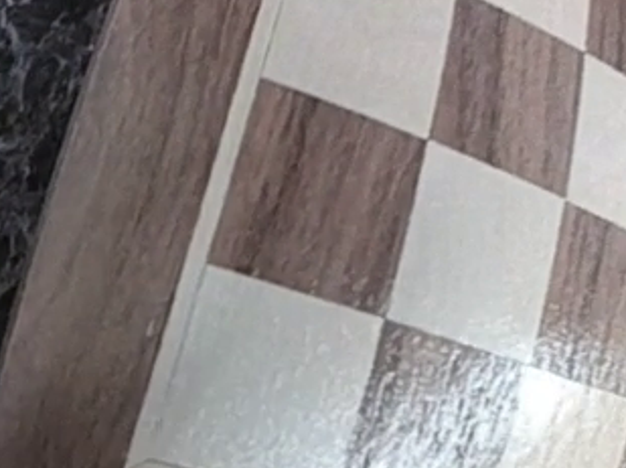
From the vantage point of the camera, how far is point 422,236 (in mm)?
116

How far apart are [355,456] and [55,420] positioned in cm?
4.7

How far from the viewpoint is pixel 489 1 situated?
0.12m

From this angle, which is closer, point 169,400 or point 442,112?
point 169,400

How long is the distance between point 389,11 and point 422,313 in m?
0.05

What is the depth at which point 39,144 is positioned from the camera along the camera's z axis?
0.415 ft

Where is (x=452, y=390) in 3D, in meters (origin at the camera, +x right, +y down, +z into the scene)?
(0.024, 0.026, 0.115)

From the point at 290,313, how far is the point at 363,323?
1.2 cm

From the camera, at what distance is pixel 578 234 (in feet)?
0.41

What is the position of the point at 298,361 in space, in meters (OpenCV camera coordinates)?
(-0.002, 0.020, 0.106)

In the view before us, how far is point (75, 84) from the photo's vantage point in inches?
5.10

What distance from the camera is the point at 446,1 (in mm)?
122

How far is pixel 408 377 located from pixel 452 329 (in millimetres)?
12

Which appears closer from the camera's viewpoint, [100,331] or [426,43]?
[100,331]

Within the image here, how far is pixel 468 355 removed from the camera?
117mm

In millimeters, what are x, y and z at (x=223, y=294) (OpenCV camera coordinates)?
(-13, 9, 103)

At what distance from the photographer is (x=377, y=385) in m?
0.11

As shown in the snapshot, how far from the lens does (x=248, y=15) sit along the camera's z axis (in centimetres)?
11.0

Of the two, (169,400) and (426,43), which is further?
(426,43)

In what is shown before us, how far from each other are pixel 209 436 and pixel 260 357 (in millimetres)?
14

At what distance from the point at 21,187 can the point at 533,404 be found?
10.4cm
